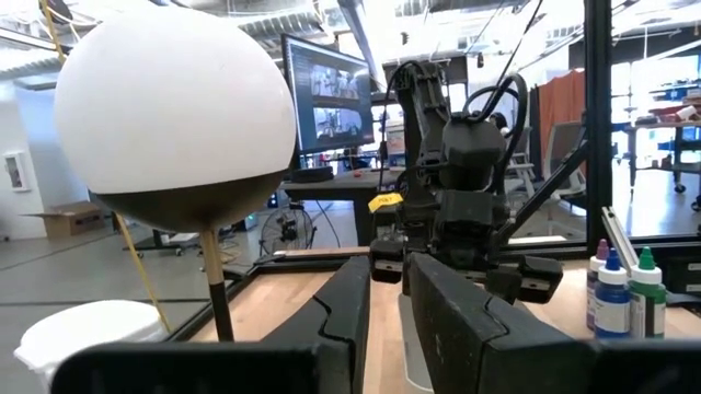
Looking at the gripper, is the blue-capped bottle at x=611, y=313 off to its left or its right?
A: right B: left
A
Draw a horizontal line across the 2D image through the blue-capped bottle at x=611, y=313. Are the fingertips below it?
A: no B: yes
A
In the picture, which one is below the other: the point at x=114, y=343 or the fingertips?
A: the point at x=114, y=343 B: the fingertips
A
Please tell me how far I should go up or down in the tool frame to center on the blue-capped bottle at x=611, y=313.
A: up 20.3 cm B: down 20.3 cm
B
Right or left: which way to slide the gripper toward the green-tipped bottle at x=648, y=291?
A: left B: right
B
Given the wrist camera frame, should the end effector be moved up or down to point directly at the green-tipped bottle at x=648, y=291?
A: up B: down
B
